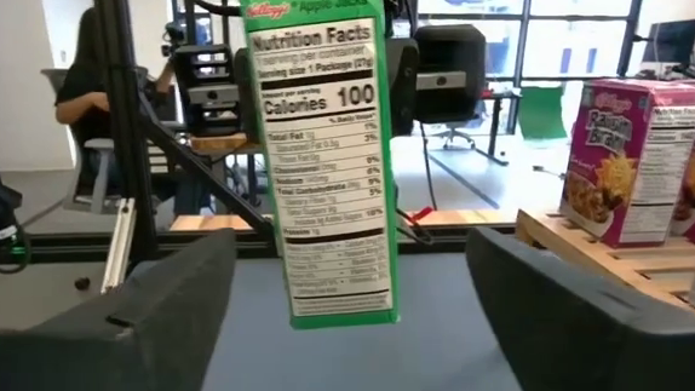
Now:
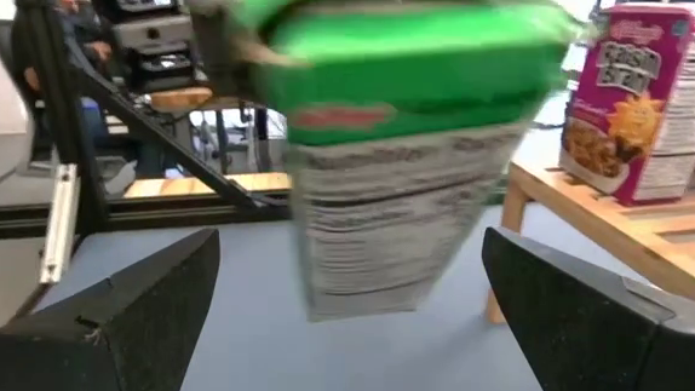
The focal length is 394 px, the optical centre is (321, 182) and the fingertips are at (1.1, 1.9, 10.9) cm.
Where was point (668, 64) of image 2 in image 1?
[638, 130]
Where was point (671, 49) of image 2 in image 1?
[639, 118]
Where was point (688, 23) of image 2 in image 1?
[648, 98]
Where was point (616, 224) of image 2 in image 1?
[602, 262]
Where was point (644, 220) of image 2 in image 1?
[627, 260]
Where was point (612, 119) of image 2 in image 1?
[599, 173]
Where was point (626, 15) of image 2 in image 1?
[605, 89]
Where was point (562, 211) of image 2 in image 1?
[558, 250]
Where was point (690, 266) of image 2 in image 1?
[660, 296]
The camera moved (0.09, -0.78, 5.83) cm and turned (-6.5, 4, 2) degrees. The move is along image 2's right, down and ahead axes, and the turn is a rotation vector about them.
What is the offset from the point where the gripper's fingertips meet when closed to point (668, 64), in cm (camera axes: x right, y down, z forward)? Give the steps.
Match in image 1: (638, 130)
Lens distortion: small
With the camera's turn undone = (638, 130) rotated by (6.5, -4, -2) degrees = (599, 77)
Parallax in x = 599 − 668 = -69 px
Pixels from centre = 599 − 321 = 278 px
Depth = (focal length × move right − pixels from centre × move ahead) / parallax = (394 × 0.09 − 278 × 5.83) / (-69) = (35.46 − 1620.74) / (-69) = -1585.28 / (-69) = 23.0 cm
Right of the camera ≈ 20.6 cm
Down from the camera ≈ -6.9 cm
Offset = (right, down, depth) − fingertips = (20.6, -6.9, 23.0) − (1.1, 1.9, 10.9) = (19.5, -8.8, 12.1) cm
Would the fingertips close on that exact spot? no
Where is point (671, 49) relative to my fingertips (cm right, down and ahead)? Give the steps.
Match in image 1: (639, 118)
Lens distortion: small
With the camera's turn undone = (639, 118) rotated by (6.5, -4, -2) degrees = (600, 65)
Parallax in x = 600 − 671 = -71 px
Pixels from centre = 600 − 321 = 279 px
Depth = (focal length × move right − pixels from centre × move ahead) / parallax = (394 × 0.09 − 279 × 5.83) / (-71) = (35.46 − 1626.57) / (-71) = -1591.11 / (-71) = 22.4 cm
Right of the camera ≈ 20.2 cm
Down from the camera ≈ -7.7 cm
Offset = (right, down, depth) − fingertips = (20.2, -7.7, 22.4) − (1.1, 1.9, 10.9) = (19.1, -9.6, 11.5) cm
Would the fingertips close on that exact spot? no
